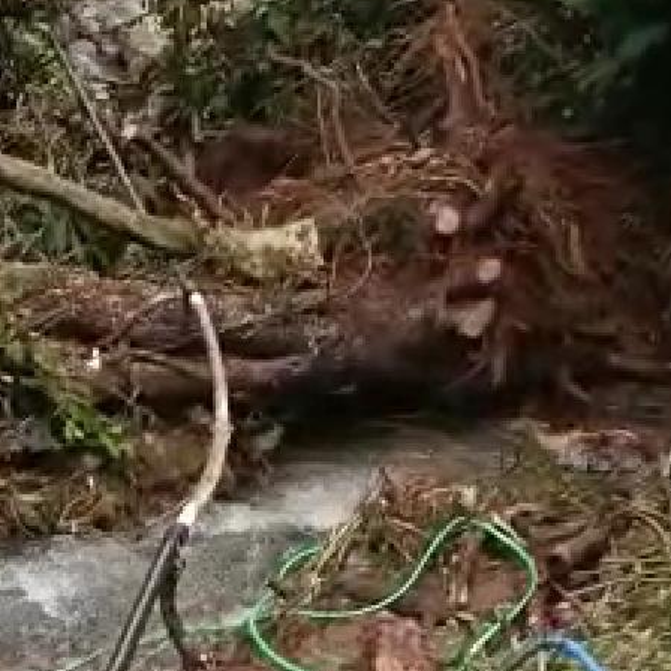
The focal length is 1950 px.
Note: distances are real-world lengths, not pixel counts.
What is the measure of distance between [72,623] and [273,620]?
14.1 inches

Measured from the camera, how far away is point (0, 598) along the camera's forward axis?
3.55 metres

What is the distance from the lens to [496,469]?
4178 mm

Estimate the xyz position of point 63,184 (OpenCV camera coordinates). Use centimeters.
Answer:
(-44, -25, 318)

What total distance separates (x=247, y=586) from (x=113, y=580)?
253 mm

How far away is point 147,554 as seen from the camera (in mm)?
3771

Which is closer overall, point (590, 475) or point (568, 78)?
point (590, 475)

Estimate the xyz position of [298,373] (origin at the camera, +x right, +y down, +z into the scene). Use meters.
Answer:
(-0.08, 0.08, 4.32)

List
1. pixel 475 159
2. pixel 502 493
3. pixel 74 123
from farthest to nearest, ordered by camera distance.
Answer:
pixel 74 123 > pixel 475 159 > pixel 502 493

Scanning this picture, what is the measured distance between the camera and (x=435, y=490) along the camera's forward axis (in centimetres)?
397

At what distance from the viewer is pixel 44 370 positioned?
13.3ft

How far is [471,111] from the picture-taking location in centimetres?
510

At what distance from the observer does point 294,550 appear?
380 centimetres

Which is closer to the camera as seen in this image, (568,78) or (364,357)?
(364,357)

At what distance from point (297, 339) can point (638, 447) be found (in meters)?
0.79

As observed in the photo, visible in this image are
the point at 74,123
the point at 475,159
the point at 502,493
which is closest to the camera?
the point at 502,493

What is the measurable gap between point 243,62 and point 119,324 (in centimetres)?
163

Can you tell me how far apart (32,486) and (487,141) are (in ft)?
5.14

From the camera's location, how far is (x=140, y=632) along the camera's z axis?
1848 millimetres

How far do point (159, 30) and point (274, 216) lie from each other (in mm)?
1485

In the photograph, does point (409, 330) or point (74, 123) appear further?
point (74, 123)

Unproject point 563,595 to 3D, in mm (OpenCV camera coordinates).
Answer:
(408, 464, 3500)

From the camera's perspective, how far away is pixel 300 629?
3474 millimetres
